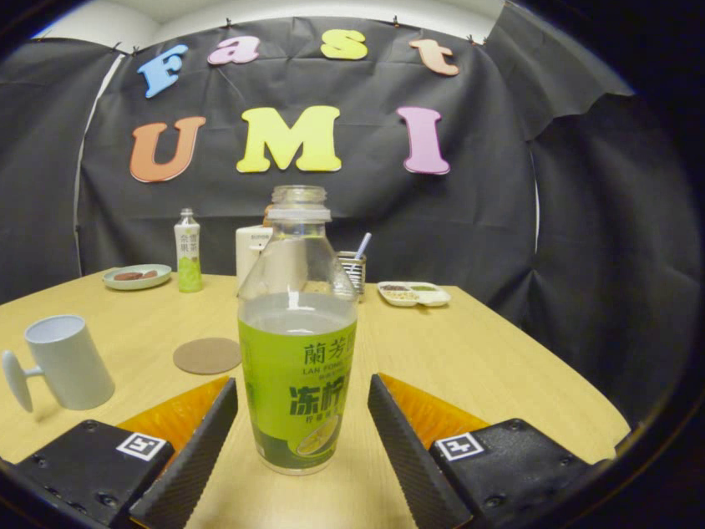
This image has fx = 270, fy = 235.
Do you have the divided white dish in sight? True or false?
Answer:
true
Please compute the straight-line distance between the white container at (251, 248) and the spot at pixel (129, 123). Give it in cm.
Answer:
94.6
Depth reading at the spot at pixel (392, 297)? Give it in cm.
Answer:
55.2
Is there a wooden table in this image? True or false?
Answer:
true
